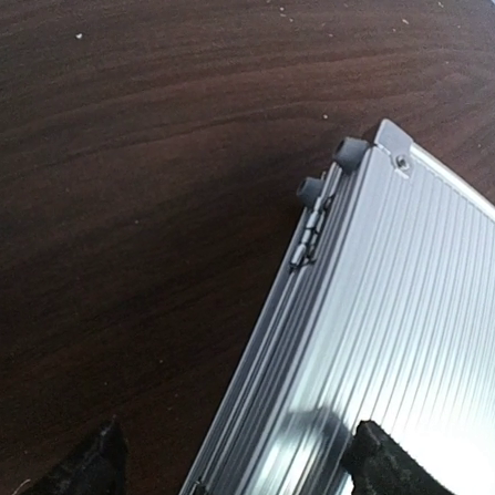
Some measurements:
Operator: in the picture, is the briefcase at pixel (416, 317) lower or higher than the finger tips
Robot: Higher.
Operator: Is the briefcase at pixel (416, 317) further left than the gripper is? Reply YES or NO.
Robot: NO.
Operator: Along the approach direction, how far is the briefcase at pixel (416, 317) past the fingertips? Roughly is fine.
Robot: 3 centimeters.
